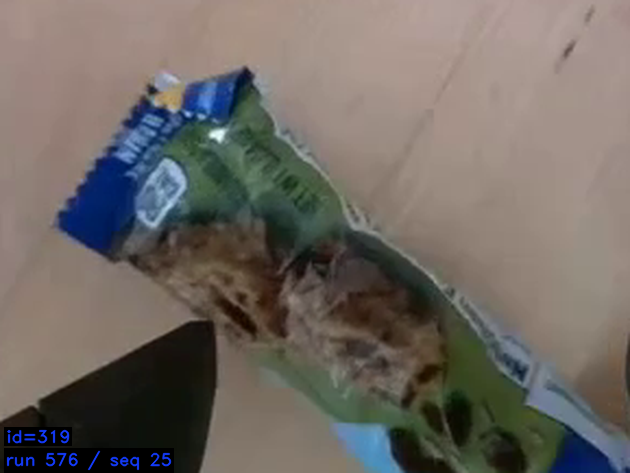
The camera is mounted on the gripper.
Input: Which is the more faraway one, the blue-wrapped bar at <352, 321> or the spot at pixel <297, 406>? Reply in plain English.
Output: The spot at pixel <297, 406> sits farther back.
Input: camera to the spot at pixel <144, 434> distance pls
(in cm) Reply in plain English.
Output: Close to 8.5 centimetres.
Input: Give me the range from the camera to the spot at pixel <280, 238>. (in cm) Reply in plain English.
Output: Around 10.3 centimetres.
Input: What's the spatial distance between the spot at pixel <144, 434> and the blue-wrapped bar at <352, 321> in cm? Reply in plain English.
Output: About 3.2 centimetres, straight-line.
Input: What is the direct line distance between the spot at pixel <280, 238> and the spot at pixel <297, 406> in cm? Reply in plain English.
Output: It's about 3.7 centimetres.
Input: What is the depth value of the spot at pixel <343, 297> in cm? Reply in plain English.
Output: About 10.1 centimetres from the camera.
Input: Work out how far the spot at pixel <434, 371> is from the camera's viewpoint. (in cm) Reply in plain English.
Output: 10.1 centimetres.
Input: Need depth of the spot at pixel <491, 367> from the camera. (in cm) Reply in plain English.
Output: Estimated at 10.4 centimetres.
